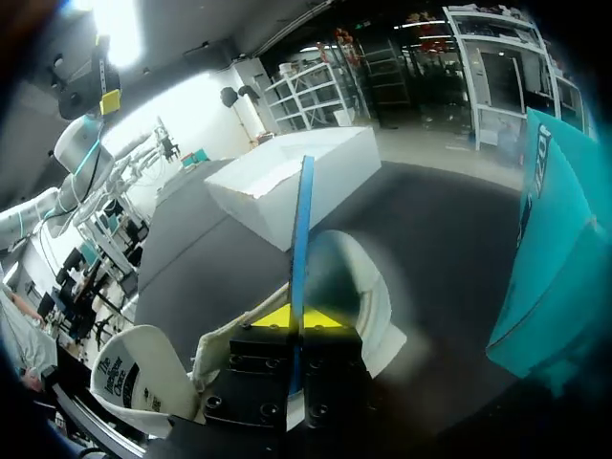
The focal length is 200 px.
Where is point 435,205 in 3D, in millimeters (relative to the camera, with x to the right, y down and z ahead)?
(209, -39, 258)

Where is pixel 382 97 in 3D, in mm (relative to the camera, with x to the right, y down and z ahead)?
(2001, -3246, 3822)

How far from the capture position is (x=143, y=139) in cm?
104.3

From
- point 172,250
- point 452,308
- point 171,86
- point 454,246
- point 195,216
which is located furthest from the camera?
point 171,86

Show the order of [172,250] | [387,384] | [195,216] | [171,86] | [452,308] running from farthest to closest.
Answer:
1. [171,86]
2. [195,216]
3. [172,250]
4. [452,308]
5. [387,384]

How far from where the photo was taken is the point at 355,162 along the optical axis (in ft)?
1.154

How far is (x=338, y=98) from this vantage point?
118.79 inches

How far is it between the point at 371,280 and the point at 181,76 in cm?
516.7

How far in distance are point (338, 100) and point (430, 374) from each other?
141.60 inches

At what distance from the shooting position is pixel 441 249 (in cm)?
20.2

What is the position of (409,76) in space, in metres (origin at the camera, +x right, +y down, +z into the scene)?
(2.209, -3.104, 2.697)

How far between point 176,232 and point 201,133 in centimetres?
408.1

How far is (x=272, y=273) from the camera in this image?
28.6 cm

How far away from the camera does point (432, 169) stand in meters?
0.328

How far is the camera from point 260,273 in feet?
0.975

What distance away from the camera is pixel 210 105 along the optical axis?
3555 mm

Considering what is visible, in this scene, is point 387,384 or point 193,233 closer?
point 387,384

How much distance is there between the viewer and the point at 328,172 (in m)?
0.319

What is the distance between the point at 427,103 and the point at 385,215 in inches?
169.57

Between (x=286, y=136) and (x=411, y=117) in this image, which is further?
(x=411, y=117)

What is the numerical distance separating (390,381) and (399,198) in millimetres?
272

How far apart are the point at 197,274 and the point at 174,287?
2.83 inches
